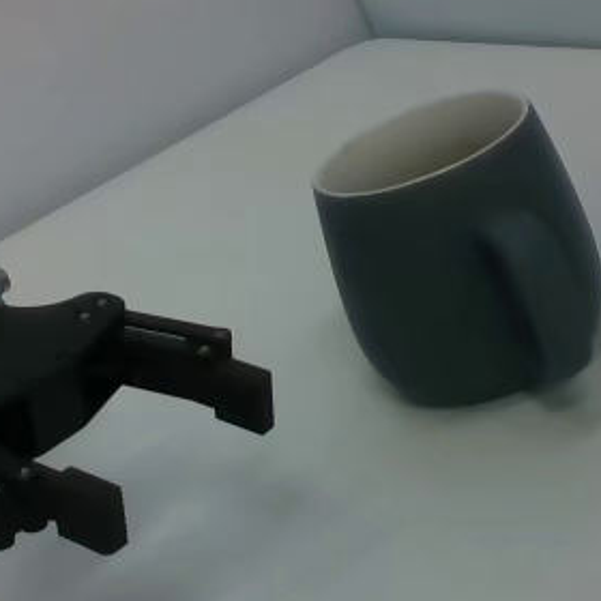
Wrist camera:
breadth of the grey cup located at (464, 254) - 0.089 m.
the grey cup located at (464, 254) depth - 0.433 m.
